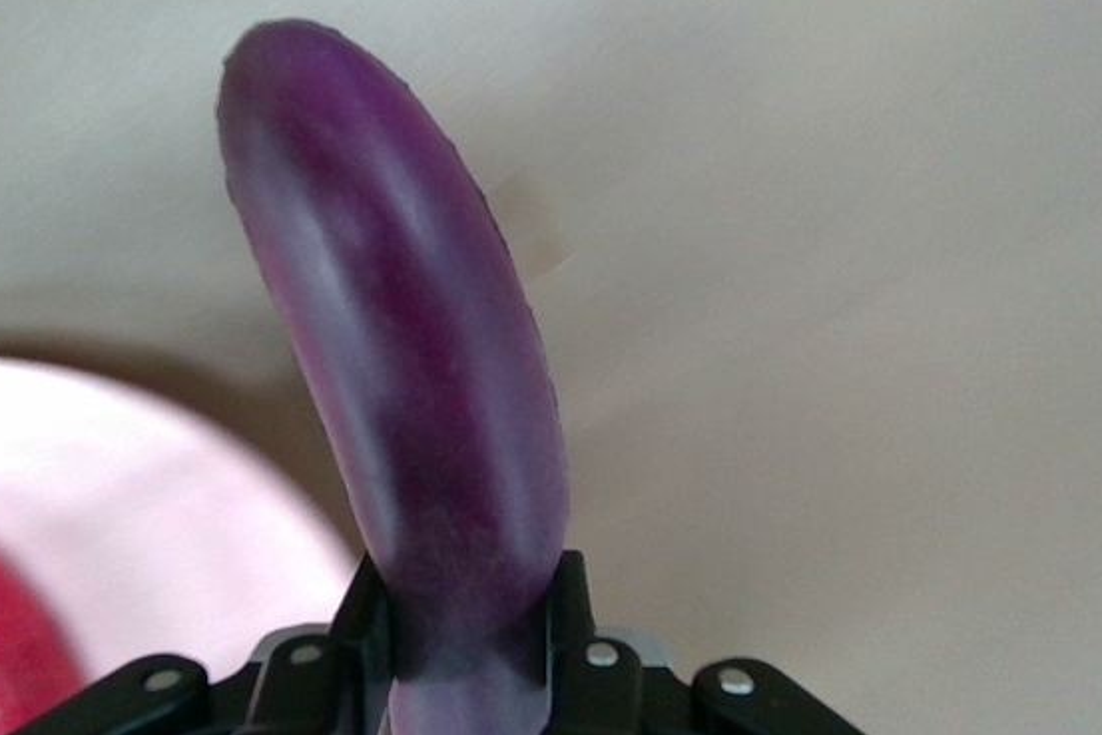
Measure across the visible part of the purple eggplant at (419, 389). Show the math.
Actual size: about 3.8 cm
Opposite edges: (323, 418), (543, 354)
Size in pixels = sqrt((543 - 323)^2 + (418 - 354)^2) = 229 px
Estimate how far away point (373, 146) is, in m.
0.109
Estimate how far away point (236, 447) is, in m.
0.199
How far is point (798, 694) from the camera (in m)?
0.106
